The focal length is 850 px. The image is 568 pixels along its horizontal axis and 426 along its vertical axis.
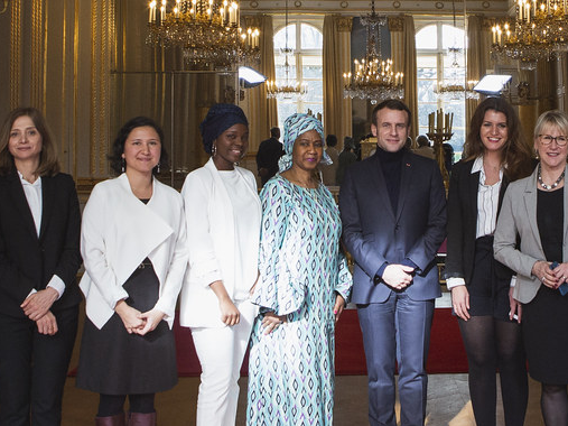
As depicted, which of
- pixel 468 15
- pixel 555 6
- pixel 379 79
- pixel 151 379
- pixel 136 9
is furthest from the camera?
pixel 468 15

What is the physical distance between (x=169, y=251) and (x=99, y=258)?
0.26 meters

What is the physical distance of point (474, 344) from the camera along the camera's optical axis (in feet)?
11.9

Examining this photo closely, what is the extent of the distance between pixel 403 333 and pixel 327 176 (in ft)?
32.5

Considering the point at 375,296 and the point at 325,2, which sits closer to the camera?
the point at 375,296

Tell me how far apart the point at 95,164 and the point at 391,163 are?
6.81m

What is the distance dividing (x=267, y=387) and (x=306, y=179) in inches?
35.2

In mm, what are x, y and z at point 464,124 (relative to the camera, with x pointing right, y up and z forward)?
(4328, 2110, 20042)

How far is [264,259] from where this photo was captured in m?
3.57

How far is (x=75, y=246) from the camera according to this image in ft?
11.2

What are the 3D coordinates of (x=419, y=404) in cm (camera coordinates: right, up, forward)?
(60, -85, 376)

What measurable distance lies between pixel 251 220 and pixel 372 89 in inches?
496

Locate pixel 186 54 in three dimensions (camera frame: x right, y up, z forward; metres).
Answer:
(-1.13, 1.85, 10.00)

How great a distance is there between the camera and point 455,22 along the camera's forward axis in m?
19.2

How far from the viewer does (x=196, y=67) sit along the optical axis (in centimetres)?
1153

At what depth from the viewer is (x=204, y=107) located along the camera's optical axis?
12287 mm

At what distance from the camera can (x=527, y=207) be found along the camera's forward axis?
135 inches

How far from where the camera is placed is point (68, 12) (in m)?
9.64

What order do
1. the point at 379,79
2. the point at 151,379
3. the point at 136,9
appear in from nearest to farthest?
1. the point at 151,379
2. the point at 136,9
3. the point at 379,79

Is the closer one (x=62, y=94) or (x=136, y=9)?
(x=62, y=94)

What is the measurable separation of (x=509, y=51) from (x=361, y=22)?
32.7 feet

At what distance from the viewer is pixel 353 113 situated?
19309mm

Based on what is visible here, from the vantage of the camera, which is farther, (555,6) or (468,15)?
(468,15)
